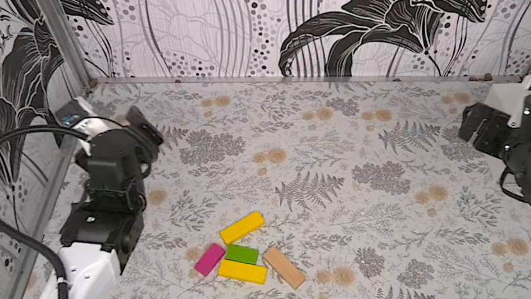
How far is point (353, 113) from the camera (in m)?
1.169
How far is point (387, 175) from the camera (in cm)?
105.0
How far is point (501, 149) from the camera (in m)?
0.699
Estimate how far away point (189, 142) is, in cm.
110.9
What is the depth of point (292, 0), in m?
1.103
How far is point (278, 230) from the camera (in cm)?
96.6
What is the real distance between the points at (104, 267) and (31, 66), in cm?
67.8
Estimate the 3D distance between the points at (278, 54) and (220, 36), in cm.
15.8
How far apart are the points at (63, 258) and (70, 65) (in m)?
0.788
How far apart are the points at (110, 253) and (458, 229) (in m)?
0.707
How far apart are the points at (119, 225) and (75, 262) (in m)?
0.064
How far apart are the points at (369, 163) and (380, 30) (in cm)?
33.9
